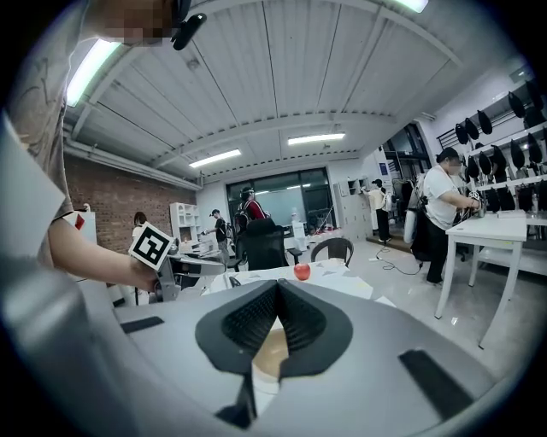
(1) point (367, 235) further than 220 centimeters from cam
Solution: Yes
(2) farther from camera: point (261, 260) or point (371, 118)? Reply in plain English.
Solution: It would be point (371, 118).
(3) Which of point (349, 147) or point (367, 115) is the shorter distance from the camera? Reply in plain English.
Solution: Point (367, 115) is the nearer one.
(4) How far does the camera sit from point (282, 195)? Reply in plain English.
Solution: Point (282, 195) sits about 411 centimeters away.
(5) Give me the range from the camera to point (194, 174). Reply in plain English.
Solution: Depth: 360 centimeters.
